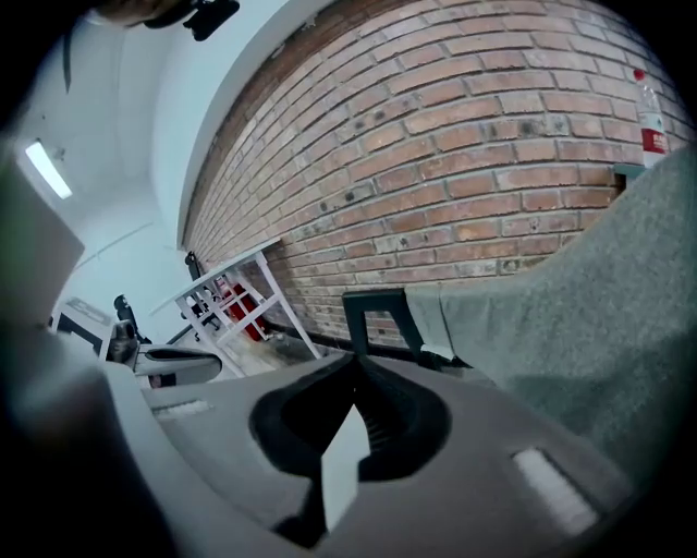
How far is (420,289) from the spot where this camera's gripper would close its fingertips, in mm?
151

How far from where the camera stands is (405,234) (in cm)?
46.2

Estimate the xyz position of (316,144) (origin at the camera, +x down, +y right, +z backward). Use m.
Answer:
(-0.413, -0.111, -0.434)

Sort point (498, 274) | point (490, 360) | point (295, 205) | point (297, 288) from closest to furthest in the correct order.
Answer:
point (490, 360) < point (498, 274) < point (295, 205) < point (297, 288)

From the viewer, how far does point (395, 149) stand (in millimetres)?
355

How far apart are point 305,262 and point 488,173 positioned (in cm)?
71.9

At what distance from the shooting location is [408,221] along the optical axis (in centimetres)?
43.9

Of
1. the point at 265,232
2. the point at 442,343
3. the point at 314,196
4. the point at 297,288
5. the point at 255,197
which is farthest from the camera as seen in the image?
the point at 297,288

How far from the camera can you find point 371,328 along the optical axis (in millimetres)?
753

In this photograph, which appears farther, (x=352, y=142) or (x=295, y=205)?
(x=295, y=205)

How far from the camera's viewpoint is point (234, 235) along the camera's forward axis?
961mm

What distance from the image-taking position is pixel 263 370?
1035 millimetres

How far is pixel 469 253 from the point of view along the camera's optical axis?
397 mm

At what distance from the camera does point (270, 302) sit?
686 millimetres

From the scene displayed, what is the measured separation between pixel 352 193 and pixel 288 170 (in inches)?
11.07

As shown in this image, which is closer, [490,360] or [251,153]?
[490,360]

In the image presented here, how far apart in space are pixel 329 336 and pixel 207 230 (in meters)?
1.429

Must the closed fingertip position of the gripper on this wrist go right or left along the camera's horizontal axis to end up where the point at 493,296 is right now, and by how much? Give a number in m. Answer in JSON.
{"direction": "right", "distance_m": 0.148}

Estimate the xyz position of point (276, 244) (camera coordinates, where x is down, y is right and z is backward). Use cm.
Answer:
(-15.4, -37.8, -77.7)

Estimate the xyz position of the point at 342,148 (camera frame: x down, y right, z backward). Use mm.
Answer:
(-369, -26, -411)

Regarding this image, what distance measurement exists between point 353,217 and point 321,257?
23.3 centimetres

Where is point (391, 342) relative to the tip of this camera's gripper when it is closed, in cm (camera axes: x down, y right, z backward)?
(27.0, 19.9, -63.8)

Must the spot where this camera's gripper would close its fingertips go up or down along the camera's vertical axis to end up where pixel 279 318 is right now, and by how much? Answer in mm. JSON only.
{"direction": "down", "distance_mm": 300}

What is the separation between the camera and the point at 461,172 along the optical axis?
0.314m

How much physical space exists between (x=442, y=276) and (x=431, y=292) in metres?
0.324

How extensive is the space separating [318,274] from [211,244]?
4.357 feet

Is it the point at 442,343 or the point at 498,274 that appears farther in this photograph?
the point at 498,274
